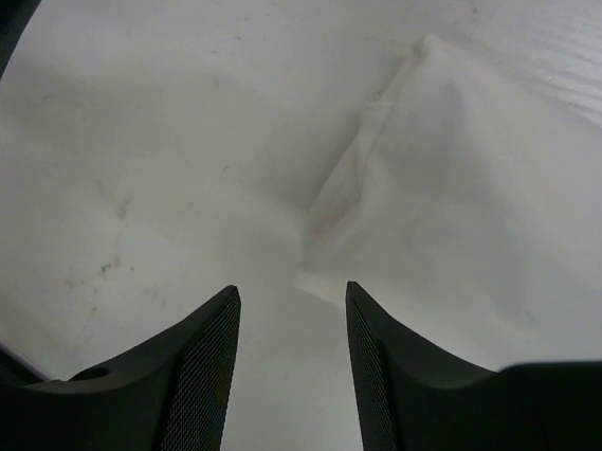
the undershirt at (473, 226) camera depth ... 189 millimetres
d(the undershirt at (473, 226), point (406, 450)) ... 146 millimetres
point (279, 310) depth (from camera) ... 237 millimetres
